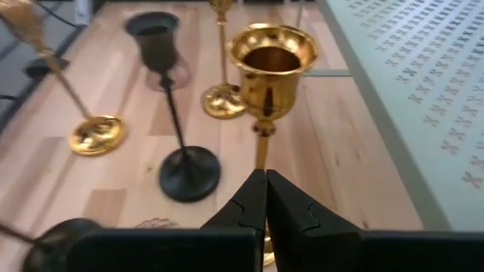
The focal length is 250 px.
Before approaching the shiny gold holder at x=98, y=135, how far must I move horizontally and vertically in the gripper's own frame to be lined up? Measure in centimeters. 18.5 cm left, then 4.5 cm down.
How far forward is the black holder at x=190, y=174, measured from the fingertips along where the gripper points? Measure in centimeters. Approximately 13.2 cm.
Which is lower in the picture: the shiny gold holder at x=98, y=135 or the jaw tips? The jaw tips.
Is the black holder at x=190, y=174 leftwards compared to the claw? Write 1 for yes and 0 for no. 1
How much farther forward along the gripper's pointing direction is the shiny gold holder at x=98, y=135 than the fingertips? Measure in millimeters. Approximately 181 mm.
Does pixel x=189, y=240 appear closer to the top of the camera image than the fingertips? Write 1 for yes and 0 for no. 0.
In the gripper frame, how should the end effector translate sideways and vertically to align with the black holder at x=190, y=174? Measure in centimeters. 6.5 cm left, then 7.1 cm down.
